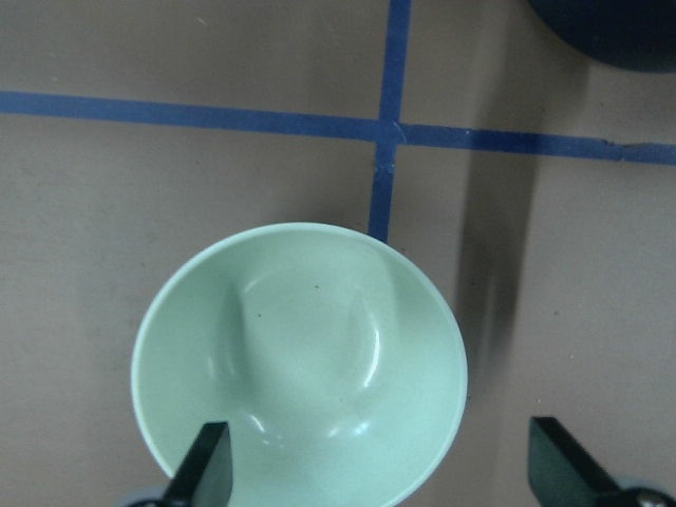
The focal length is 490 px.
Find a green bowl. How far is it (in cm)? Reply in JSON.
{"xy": [303, 335], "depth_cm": 24.8}
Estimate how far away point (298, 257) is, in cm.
22.9
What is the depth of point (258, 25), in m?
0.22
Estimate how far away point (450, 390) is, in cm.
20.2
